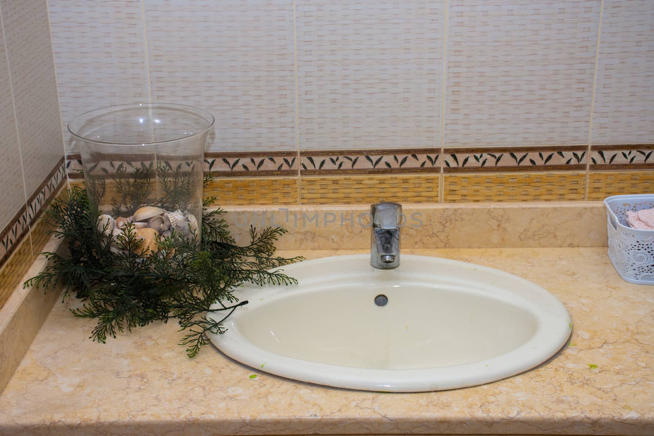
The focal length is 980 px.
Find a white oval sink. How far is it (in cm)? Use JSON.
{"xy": [402, 331], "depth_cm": 150.0}
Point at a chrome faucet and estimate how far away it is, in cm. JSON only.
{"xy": [385, 235], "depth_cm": 148.7}
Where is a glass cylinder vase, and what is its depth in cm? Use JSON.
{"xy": [145, 166], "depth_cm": 142.5}
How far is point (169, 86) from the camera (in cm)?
155.7
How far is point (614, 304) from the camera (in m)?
1.440
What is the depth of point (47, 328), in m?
1.412
